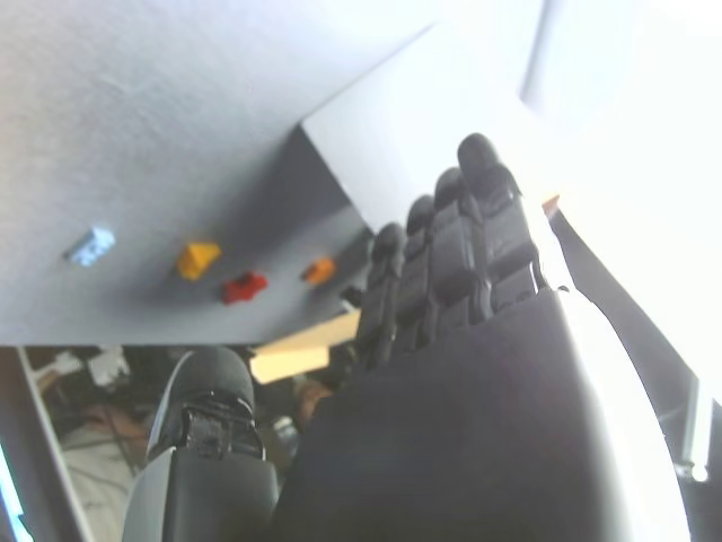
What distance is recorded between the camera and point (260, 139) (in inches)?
11.65

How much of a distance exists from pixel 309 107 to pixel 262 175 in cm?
7.6

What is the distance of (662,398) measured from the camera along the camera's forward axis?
53.5 cm

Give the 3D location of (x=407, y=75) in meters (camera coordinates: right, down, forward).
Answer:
(0.017, -0.166, 0.290)

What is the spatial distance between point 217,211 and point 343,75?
16.5 cm

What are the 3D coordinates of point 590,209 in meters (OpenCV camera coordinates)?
(0.281, -0.108, 0.512)

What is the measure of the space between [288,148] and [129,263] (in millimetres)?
180

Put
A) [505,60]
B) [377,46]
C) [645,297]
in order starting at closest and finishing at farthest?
[377,46] → [505,60] → [645,297]

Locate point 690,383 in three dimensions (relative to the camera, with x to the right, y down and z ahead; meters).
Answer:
(0.424, 0.133, 0.511)

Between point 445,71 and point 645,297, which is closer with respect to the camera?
point 445,71

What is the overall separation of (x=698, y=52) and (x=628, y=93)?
2.81 inches

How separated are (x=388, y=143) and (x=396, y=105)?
0.033 m

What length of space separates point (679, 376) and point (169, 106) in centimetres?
66.9

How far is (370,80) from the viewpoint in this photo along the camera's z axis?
0.966 ft

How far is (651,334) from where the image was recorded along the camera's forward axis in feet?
1.790

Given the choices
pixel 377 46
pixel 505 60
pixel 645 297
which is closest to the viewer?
pixel 377 46

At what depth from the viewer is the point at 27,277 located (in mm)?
286

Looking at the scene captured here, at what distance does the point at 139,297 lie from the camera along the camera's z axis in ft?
1.294

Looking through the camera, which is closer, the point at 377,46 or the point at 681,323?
the point at 377,46

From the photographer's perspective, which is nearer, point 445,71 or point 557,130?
point 445,71

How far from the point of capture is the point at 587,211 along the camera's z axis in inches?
20.49

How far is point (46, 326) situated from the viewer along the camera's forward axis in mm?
350

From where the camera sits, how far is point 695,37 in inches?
10.84
